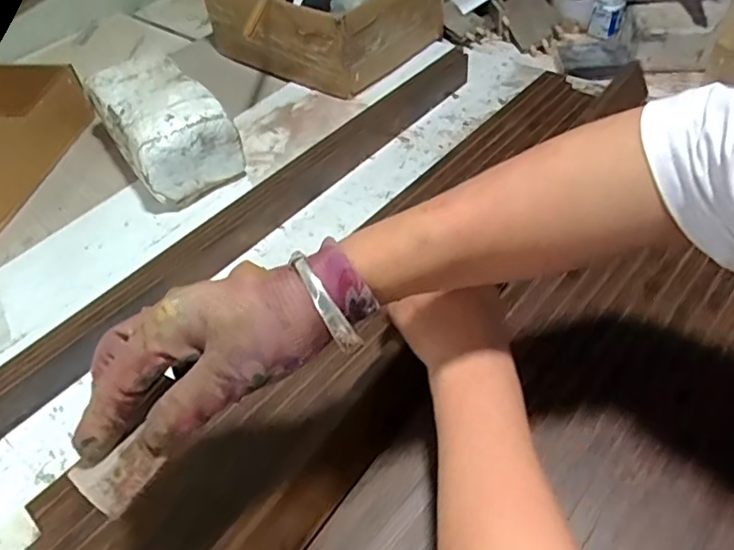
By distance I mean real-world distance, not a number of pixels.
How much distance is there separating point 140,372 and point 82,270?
0.447 m

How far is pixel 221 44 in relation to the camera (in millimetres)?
999

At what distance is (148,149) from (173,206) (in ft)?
0.274

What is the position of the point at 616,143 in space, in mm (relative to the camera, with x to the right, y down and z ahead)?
(132, -70, 295)

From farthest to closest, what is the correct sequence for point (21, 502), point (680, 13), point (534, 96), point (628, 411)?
point (680, 13)
point (534, 96)
point (21, 502)
point (628, 411)

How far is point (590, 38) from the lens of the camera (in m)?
0.935

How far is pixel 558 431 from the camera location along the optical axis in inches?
16.19

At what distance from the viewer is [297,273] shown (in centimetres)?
28.2

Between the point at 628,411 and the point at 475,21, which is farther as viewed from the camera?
the point at 475,21

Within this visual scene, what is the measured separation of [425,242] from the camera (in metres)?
0.283

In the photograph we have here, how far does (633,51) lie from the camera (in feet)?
2.689

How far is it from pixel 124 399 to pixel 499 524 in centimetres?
19.3

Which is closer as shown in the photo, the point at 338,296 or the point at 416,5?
the point at 338,296

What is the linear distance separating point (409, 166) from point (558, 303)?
322 millimetres

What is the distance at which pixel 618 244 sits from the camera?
0.299 meters

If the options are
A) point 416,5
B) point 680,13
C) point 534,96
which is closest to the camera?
point 534,96

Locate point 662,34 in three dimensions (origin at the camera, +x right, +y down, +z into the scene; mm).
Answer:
(428, -348, 804)

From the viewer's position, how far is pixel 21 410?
0.501 metres

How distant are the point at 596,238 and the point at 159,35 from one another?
1.120m

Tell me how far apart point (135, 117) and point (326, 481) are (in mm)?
497

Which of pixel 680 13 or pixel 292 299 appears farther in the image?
pixel 680 13

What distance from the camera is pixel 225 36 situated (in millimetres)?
960

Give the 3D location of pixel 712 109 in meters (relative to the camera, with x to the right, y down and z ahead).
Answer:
(0.169, -0.081, 0.272)
